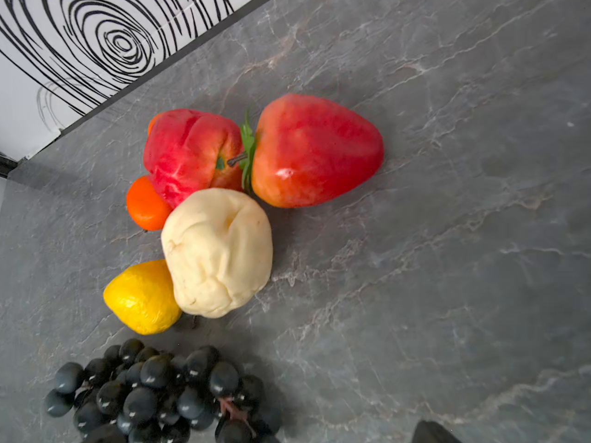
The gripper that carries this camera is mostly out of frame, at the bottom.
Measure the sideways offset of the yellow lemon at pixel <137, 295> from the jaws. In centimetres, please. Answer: Left: 9 centimetres
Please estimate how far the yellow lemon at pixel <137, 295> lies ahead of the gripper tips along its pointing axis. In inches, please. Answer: Around 5 inches
